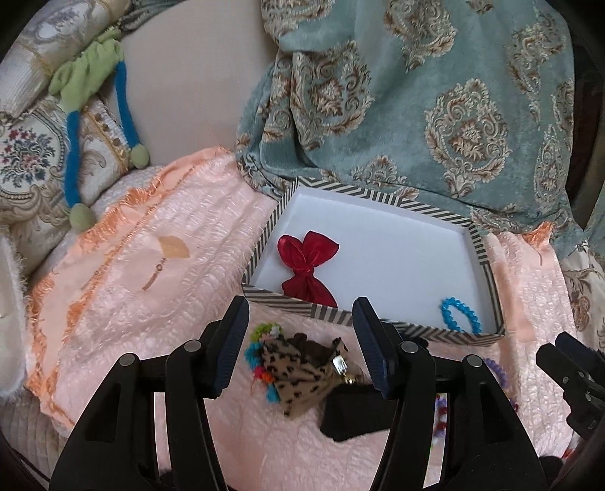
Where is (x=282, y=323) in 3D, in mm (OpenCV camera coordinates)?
(-19, 82, 241)

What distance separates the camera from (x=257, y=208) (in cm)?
36.4

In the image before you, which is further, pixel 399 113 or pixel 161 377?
pixel 399 113

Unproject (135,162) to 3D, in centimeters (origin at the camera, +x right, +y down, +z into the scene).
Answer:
(-48.9, -25.3, 53.4)

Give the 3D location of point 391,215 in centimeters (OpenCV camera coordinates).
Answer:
(15.7, -5.5, 37.5)

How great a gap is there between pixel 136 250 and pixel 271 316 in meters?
0.241

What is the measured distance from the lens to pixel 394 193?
398 mm

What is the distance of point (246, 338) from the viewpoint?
0.226m

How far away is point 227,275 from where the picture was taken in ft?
0.859

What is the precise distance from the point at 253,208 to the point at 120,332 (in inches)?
10.52

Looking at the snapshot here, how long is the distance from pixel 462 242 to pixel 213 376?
0.423 m

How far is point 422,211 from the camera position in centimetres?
35.7

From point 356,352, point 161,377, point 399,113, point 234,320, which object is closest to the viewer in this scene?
point 161,377

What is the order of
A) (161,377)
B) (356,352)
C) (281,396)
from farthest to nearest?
(356,352) → (281,396) → (161,377)

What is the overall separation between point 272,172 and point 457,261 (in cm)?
36.0

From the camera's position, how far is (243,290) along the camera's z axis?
243mm

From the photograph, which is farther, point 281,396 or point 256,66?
point 256,66

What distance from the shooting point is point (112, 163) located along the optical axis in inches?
17.76

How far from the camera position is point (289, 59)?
0.325 meters

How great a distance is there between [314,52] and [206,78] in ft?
0.900

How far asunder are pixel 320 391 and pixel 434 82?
525mm

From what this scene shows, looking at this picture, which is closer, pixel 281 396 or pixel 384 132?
pixel 281 396

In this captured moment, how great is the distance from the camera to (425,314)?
0.818 feet
